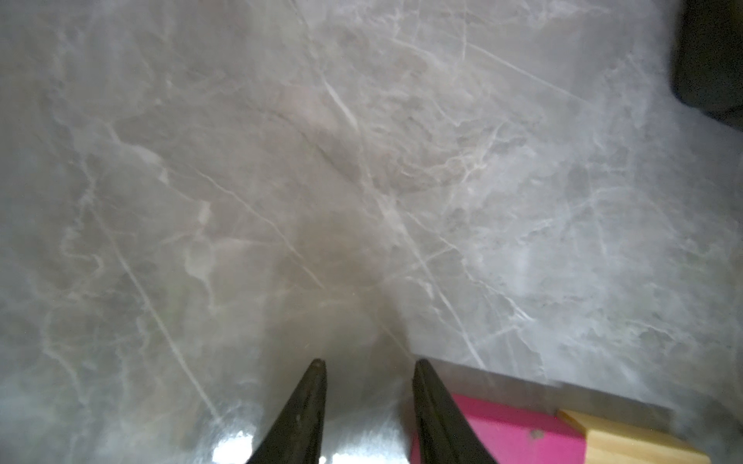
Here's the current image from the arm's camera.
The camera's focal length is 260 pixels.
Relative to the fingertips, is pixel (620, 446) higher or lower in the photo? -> lower
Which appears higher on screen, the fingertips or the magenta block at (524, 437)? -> the fingertips
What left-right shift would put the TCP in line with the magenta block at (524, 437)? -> 5.8 centimetres right
